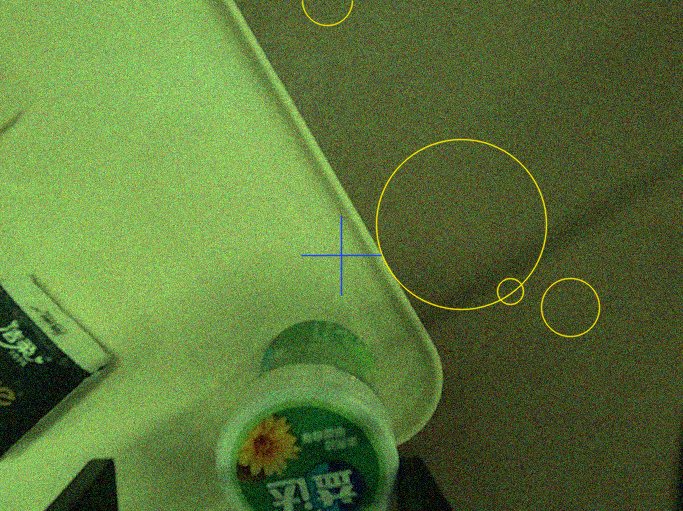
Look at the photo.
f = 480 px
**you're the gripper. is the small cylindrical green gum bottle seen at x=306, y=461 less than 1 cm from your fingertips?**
no

